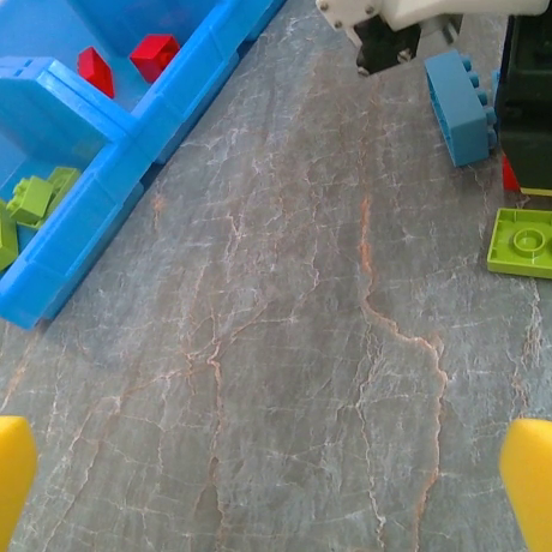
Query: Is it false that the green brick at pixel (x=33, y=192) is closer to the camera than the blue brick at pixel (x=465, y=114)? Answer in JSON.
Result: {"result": "yes"}
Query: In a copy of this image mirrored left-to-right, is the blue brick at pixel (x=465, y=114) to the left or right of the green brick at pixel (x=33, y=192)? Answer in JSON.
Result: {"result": "left"}
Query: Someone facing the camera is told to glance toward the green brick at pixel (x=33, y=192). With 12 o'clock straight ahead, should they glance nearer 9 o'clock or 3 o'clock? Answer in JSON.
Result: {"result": "3 o'clock"}
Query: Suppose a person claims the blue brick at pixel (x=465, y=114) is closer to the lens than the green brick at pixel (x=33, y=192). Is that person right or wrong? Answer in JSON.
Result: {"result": "right"}
